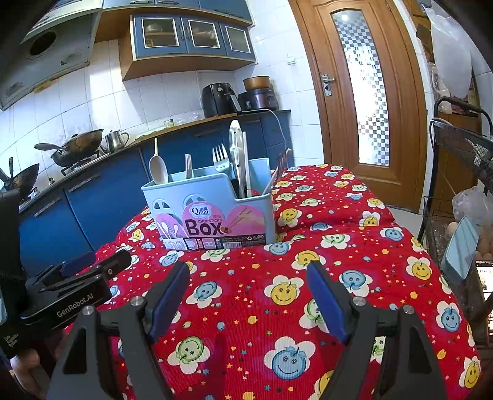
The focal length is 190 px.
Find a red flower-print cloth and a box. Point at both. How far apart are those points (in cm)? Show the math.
Red flower-print cloth: pixel (252, 310), depth ≈ 16.5 cm
Box: pixel (197, 213), depth ≈ 24.7 cm
Gap across the image ≈ 11.7 cm
Depth gap = 24.7 - 16.5 = 8.2 cm
Total distance = sqrt(gap across the image^2 + depth gap^2) = sqrt(11.7^2 + 8.2^2) = 14.3 cm
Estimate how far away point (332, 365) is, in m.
0.095
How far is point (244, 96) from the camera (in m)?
1.345
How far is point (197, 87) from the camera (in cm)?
129.0
